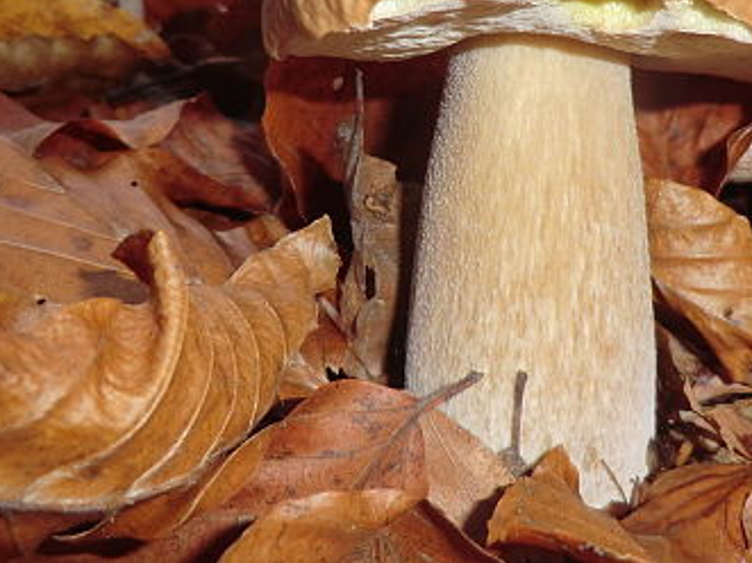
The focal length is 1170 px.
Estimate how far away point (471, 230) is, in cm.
22.5
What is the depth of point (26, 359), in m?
0.150
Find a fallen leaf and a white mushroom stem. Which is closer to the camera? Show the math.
Fallen leaf: pixel (335, 459), depth ≈ 19.0 cm
White mushroom stem: pixel (539, 259), depth ≈ 22.1 cm
Depths: 19.0 < 22.1
Answer: fallen leaf
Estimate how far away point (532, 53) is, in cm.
22.4
